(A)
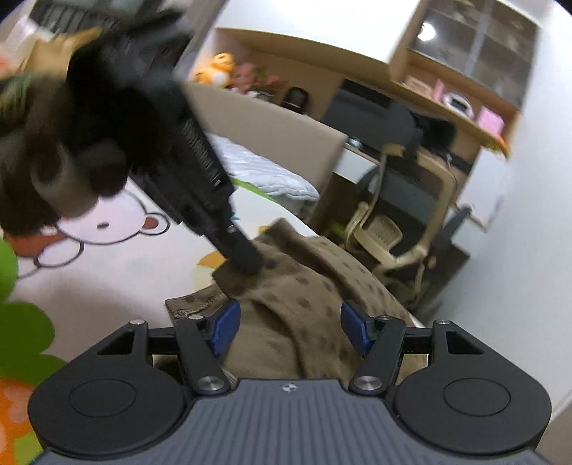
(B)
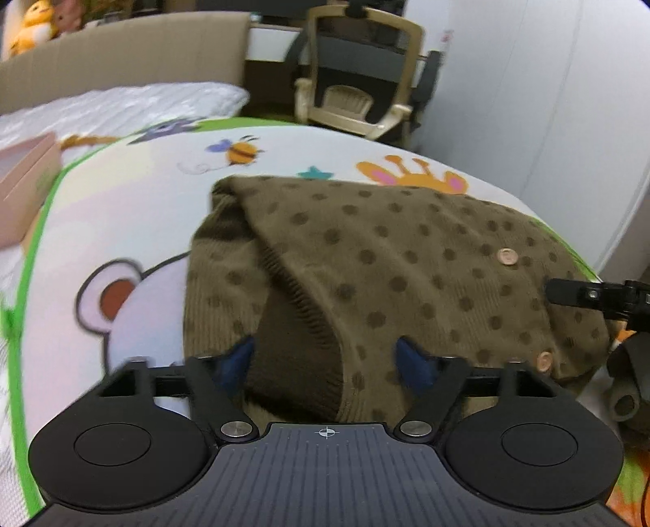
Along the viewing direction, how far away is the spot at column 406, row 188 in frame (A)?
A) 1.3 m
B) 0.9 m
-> A) 1.3 m
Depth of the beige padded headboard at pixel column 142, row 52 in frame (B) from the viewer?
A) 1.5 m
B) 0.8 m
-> B) 0.8 m
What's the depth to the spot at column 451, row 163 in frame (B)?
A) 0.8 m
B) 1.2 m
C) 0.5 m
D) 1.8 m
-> B) 1.2 m
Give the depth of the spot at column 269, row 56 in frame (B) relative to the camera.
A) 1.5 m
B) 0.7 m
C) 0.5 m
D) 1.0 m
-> D) 1.0 m
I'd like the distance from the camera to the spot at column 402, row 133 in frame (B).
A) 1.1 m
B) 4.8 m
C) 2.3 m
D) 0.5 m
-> A) 1.1 m
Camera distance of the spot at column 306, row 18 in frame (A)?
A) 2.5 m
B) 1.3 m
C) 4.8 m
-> B) 1.3 m
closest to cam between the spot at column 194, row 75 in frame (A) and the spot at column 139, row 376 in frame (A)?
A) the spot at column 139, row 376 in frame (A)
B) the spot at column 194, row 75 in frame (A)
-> A) the spot at column 139, row 376 in frame (A)
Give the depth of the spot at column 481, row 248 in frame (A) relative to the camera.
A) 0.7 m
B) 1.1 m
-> B) 1.1 m
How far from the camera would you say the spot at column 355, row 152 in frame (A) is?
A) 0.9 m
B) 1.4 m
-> B) 1.4 m
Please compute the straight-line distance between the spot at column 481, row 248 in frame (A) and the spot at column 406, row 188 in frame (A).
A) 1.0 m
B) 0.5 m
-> B) 0.5 m
